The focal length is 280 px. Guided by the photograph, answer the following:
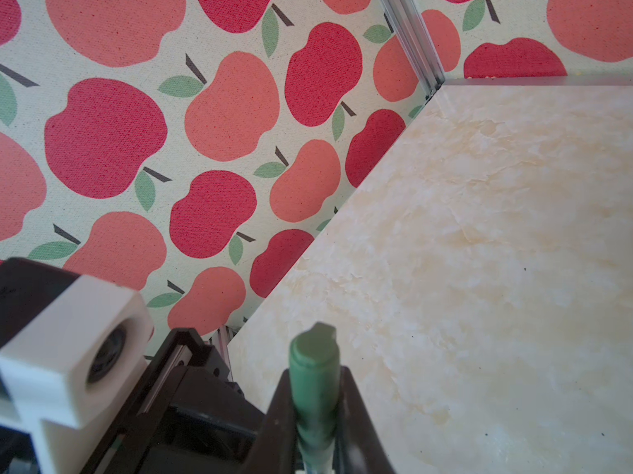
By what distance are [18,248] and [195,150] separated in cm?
31.4

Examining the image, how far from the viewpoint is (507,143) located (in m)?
0.411

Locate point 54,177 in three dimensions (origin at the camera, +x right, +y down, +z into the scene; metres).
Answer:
(-0.409, -0.088, 0.426)

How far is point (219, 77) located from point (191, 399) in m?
0.478

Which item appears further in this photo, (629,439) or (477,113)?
(477,113)

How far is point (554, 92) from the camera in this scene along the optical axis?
0.402 meters

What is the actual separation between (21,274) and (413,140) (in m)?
0.581

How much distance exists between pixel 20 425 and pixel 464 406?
1.111ft

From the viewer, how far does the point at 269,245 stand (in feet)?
2.083

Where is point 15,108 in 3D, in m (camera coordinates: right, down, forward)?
(-0.419, -0.167, 0.375)

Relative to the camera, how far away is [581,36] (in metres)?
0.373

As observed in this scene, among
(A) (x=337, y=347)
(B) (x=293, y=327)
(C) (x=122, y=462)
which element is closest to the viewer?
(A) (x=337, y=347)

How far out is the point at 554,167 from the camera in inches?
13.81

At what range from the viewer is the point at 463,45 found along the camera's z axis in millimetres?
517

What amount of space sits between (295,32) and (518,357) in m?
0.559

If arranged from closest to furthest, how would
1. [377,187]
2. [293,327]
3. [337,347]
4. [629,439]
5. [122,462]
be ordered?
[337,347] → [122,462] → [629,439] → [293,327] → [377,187]

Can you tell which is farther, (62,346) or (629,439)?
(629,439)

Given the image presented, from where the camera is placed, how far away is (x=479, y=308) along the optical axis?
1.083 ft

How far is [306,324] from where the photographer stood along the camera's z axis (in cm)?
49.8

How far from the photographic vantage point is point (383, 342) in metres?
0.387

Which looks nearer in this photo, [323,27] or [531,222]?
[531,222]

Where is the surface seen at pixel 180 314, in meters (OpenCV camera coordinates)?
(-0.300, 0.158, 0.616)

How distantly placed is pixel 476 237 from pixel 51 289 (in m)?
0.413
